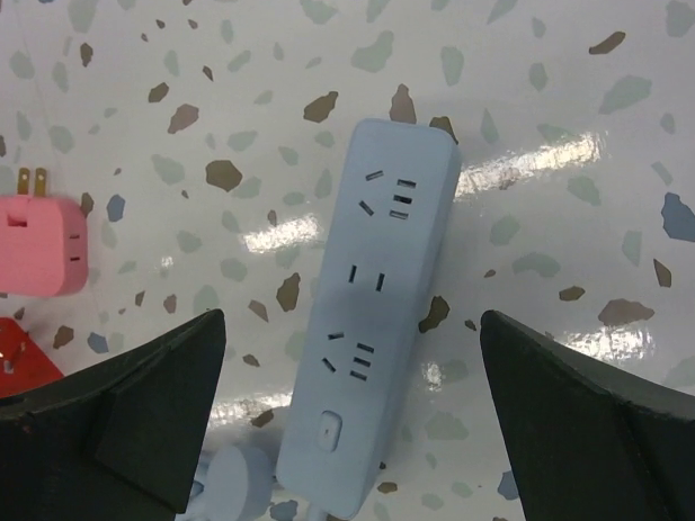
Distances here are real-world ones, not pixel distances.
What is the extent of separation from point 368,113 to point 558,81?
0.273 ft

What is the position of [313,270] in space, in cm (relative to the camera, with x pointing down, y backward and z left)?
(0.5, -22.3, 1.7)

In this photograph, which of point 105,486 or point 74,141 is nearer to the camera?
point 105,486

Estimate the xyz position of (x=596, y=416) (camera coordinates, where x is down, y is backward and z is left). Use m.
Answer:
(0.027, -0.075, -0.043)

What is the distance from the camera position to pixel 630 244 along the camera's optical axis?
0.184m

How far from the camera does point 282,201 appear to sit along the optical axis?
225 mm

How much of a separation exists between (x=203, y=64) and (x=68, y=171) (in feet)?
0.345

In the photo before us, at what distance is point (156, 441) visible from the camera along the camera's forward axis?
0.100 m

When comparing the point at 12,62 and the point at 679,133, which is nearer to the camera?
the point at 679,133

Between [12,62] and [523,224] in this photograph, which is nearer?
[523,224]

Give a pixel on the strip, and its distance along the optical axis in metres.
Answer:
(375, 297), 0.184 metres

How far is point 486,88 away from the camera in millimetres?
195

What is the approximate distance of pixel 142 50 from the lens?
0.240m

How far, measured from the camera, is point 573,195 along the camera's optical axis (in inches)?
7.43

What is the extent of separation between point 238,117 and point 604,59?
169 mm

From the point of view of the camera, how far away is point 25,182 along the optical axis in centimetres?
26.2

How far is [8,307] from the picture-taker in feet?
0.921

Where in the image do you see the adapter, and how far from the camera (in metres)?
(37, 245), 0.250 metres

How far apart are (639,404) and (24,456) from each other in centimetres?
9.3
